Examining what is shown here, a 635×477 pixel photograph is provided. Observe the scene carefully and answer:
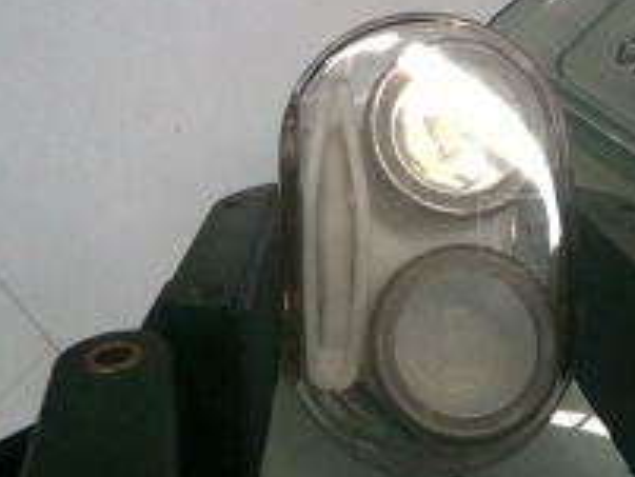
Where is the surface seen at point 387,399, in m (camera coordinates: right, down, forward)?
(0.008, 0.019, 0.081)

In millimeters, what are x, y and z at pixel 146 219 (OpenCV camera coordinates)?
(-44, -5, 181)

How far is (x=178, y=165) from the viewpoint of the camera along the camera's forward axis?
18.5 cm

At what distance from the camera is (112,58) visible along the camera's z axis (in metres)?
0.20

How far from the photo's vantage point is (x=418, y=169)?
0.267 feet

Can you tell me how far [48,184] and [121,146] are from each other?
2.2 centimetres

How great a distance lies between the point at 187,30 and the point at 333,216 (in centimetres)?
13.7

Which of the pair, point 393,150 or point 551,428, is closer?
point 393,150

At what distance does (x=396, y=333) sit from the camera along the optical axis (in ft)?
0.27

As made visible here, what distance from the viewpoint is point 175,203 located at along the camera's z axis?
0.18 m

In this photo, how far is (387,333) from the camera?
0.08 m

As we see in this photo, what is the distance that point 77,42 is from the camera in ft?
0.67

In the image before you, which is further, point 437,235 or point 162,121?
point 162,121

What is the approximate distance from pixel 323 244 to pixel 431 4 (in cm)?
13.0

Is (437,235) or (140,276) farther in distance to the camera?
(140,276)

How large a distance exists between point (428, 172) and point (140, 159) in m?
0.12

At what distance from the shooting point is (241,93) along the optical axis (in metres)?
0.19

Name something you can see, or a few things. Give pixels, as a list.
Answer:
- clear oval case (421, 244)
